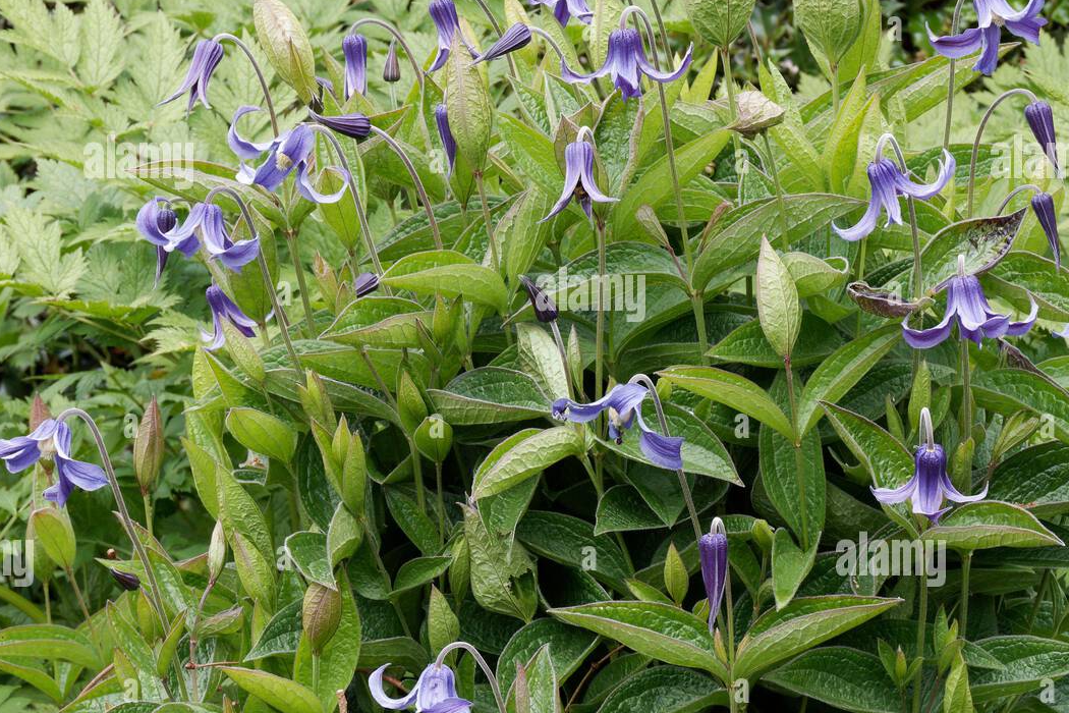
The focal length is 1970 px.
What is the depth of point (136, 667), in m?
0.982
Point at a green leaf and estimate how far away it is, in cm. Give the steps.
Location: (802, 628)
Opposite edges: (737, 656), (900, 599)
Size in the image = √((900 - 737)² + (656 - 599)²) = 173 px
True size ≈ 7.7 cm
Depth = focal length · true size / size in the image = 1970 · 7.7 / 173 = 87.7 cm
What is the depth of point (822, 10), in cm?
96.2
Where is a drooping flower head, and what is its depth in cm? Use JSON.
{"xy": [46, 452], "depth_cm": 95.9}
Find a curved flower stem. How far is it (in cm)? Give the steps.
Location: (123, 513)
Opposite edges: (78, 407), (166, 633)
Size in the image = √((166 - 78)² + (633 - 407)²) = 243 px
True size ≈ 12.0 cm
Depth = focal length · true size / size in the image = 1970 · 12.0 / 243 = 97.3 cm
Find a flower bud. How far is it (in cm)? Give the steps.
Location: (149, 445)
Opposite edges: (145, 489), (154, 399)
Size in the image = √((154 - 145)² + (489 - 399)²) = 90 px
True size ≈ 4.8 cm
Depth = focal length · true size / size in the image = 1970 · 4.8 / 90 = 105.1 cm
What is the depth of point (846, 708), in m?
0.902
